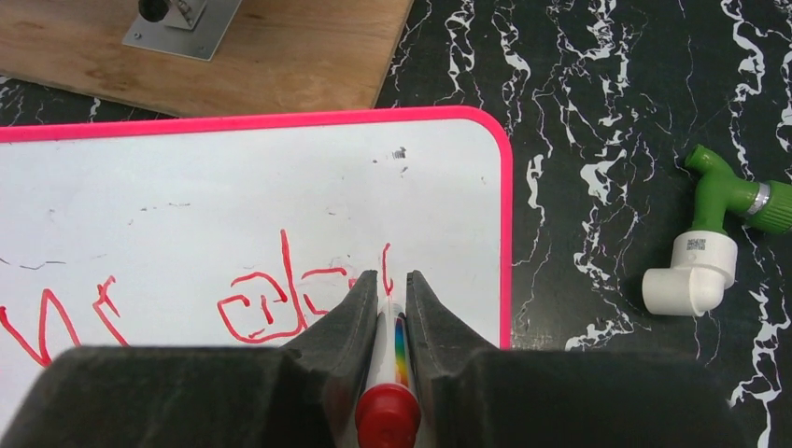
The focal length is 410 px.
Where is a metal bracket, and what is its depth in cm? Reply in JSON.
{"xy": [185, 35], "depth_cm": 40.4}
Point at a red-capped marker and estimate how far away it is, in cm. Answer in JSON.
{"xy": [388, 410], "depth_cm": 7.5}
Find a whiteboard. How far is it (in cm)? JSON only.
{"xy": [196, 229], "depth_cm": 17.0}
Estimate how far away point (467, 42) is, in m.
0.404
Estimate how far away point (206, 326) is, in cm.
17.8
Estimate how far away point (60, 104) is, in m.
0.401
